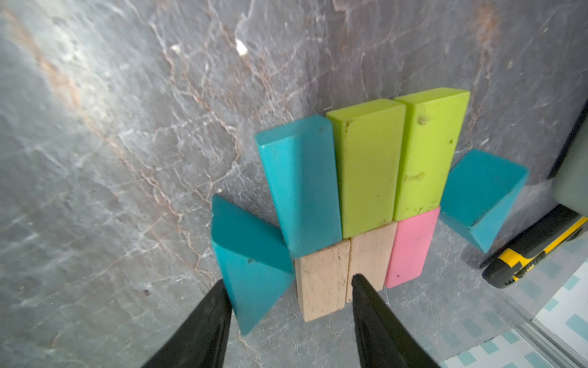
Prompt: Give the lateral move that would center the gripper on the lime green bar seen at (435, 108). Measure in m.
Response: From here, 0.062 m to the right.

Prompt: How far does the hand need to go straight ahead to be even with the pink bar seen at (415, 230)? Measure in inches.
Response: 1.4 in forward.

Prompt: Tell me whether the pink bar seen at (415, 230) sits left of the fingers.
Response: No.

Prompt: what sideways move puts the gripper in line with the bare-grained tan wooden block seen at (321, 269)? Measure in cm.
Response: About 1.7 cm to the right.

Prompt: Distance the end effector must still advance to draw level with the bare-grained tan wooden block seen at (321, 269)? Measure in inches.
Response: About 0.7 in, forward only.

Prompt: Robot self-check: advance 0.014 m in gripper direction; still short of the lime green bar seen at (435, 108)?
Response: Yes.

